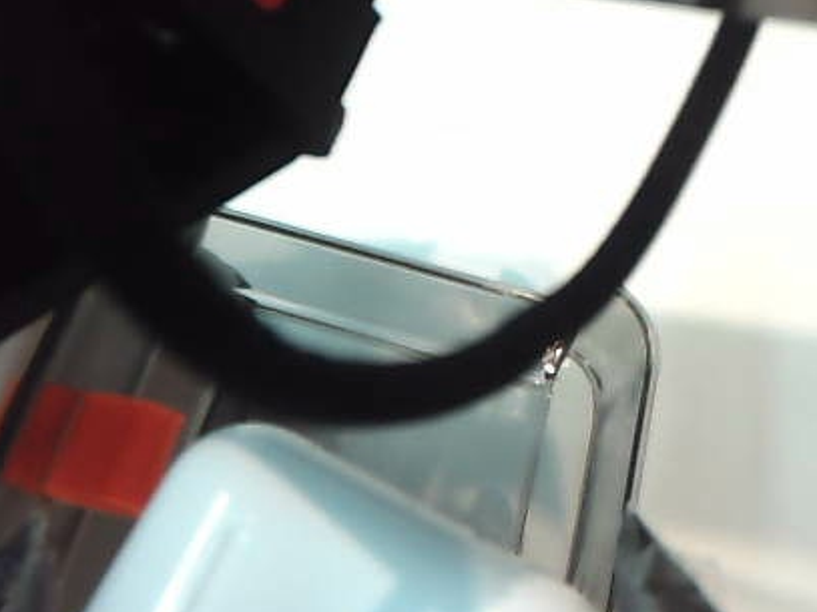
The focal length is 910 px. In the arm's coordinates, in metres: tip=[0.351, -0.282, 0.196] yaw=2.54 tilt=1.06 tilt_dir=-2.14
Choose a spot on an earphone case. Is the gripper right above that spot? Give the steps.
Earphone case: at (336, 580)
Spot straight below the gripper: (346, 573)
Gap right in the picture ≈ -0.001 m
Gap up in the picture ≈ -0.001 m
Picture right, in the arm's axes = (cos(yaw), sin(yaw)) = (cos(2.54), sin(2.54)) = (-0.824, 0.566)
Picture up, in the arm's axes = (-sin(yaw), cos(yaw)) = (-0.566, -0.824)
Move = gap right × picture right + gap up × picture up = -0.001 × (-0.824, 0.566) + (-0.001) × (-0.566, -0.824) = (0.001, 0.000) m
Goal = tip + move = (0.351, -0.282) + (0.001, 0.000) = (0.352, -0.282) m
Length of the move = √(0.001² + 0.000²) = 0.001 m
Lined up (within 0.02 m)? 0.001 < 0.02, so yes
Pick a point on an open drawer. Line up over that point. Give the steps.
Open drawer: at (575, 392)
Spot straight below the gripper: (346, 573)
Gap right in the picture ≈ 0.045 m
Gap up in the picture ≈ 0.074 m
Picture right, in the arm's axes = (cos(yaw), sin(yaw)) = (cos(2.54), sin(2.54)) = (-0.824, 0.566)
Picture up, in the arm's axes = (-sin(yaw), cos(yaw)) = (-0.566, -0.824)
Move = gap right × picture right + gap up × picture up = 0.045 × (-0.824, 0.566) + 0.074 × (-0.566, -0.824) = (-0.079, -0.036) m
Goal = tip + move = (0.351, -0.282) + (-0.079, -0.036) = (0.272, -0.318) m
Length of the move = √((-0.079)² + (-0.036)²) = 0.087 m
Lined up already (within 0.02 m)? 0.087 ≥ 0.02, so no
